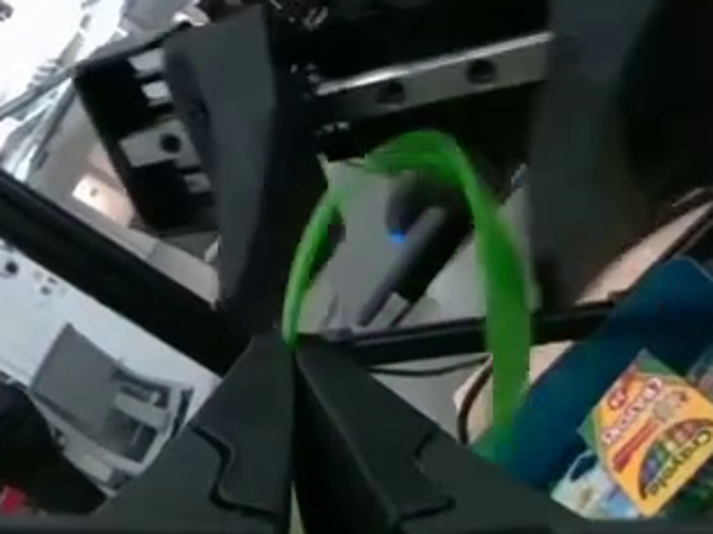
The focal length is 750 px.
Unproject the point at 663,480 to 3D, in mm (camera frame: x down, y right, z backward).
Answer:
(120, 170, -467)

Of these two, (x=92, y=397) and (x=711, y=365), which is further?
(x=92, y=397)

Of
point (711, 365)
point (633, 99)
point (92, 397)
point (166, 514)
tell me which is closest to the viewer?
point (166, 514)

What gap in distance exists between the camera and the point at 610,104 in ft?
0.44

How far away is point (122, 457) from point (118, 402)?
25.7 centimetres

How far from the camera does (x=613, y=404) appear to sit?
0.53 metres

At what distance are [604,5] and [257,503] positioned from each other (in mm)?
117

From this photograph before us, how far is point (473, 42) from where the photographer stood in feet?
0.61

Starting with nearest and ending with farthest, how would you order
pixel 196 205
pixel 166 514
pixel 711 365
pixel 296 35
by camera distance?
pixel 166 514 → pixel 296 35 → pixel 196 205 → pixel 711 365

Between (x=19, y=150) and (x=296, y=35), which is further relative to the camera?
(x=19, y=150)

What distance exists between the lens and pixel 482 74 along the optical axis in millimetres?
179

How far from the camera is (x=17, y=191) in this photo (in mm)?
501

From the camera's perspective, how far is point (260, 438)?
0.240ft

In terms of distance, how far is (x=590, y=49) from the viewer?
140 mm

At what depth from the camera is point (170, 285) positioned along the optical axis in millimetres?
540

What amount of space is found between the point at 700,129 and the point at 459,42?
0.185 ft

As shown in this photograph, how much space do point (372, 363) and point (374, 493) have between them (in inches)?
19.82

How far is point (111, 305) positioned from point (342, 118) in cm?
39.1

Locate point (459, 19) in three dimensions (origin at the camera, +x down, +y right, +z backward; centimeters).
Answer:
(-5.9, 2.4, -18.4)

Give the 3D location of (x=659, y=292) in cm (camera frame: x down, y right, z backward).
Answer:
(1.6, 20.2, -55.8)

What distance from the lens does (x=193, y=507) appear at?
0.06 m

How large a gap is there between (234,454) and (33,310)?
4080 mm

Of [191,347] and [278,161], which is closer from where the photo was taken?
[278,161]
